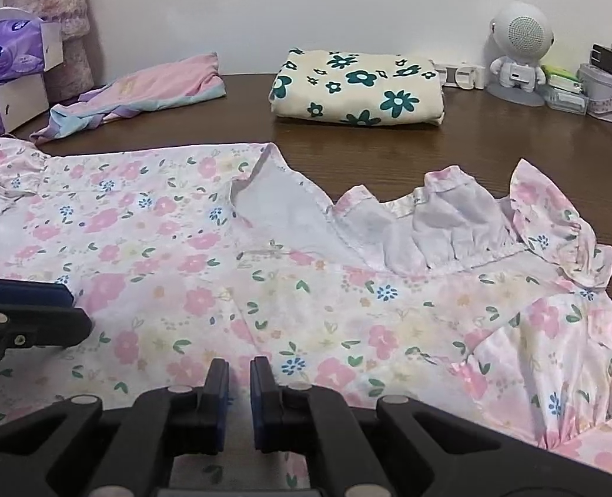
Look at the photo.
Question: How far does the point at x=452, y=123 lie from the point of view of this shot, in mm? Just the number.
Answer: 423

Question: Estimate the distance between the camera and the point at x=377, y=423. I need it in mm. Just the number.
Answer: 86

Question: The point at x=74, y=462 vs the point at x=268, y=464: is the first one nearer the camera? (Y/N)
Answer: Y

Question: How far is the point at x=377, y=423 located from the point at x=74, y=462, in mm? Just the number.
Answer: 60

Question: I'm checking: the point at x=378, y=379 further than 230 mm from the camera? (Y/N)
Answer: N

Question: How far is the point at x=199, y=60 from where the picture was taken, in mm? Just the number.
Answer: 541

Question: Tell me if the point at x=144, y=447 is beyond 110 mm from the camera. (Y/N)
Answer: N

